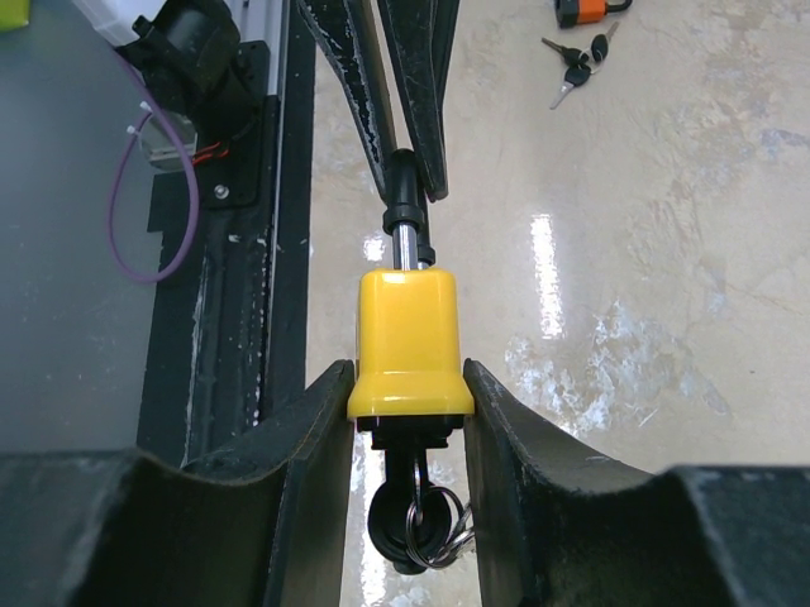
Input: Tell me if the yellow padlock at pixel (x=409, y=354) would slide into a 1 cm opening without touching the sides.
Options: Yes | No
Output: No
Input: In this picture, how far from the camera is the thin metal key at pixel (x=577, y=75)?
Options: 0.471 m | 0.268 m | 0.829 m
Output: 0.471 m
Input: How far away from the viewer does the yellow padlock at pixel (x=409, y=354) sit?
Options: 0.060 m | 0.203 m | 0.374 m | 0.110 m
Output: 0.110 m
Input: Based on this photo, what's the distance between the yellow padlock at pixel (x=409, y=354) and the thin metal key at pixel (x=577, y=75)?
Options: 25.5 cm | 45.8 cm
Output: 45.8 cm
